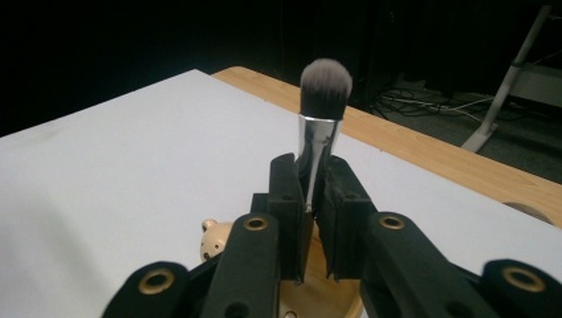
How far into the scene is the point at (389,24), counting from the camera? ~53.9 inches
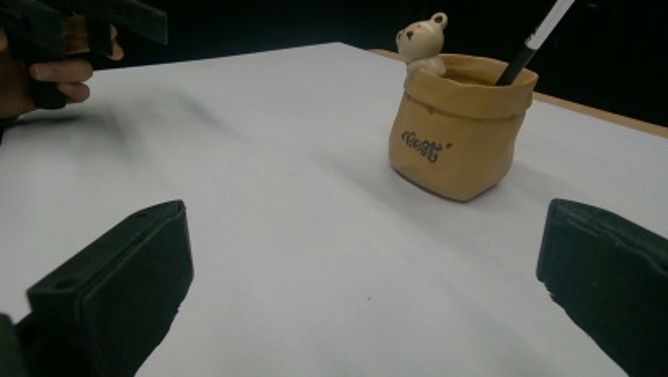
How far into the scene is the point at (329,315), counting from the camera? ~6.2 inches
